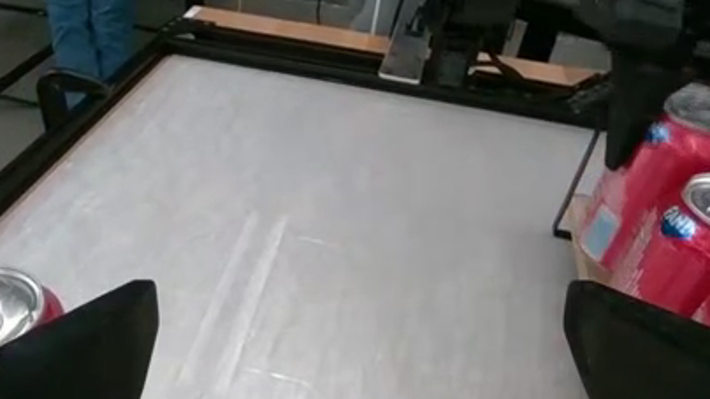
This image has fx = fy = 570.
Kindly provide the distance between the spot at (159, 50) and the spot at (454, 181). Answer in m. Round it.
I get 0.40 metres.
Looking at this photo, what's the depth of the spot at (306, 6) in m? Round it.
Approximately 3.03 metres.
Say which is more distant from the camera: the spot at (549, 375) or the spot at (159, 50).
The spot at (159, 50), I'd say.
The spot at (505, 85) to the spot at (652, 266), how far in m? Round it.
Approximately 0.48 metres.
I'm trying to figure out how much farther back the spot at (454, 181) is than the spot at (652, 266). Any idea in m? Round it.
Roughly 0.29 metres.
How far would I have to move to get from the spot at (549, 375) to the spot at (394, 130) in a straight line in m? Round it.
Roughly 0.31 metres.
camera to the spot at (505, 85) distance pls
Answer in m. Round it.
It's 0.73 metres away.
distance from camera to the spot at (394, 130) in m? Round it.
0.63 metres or so.
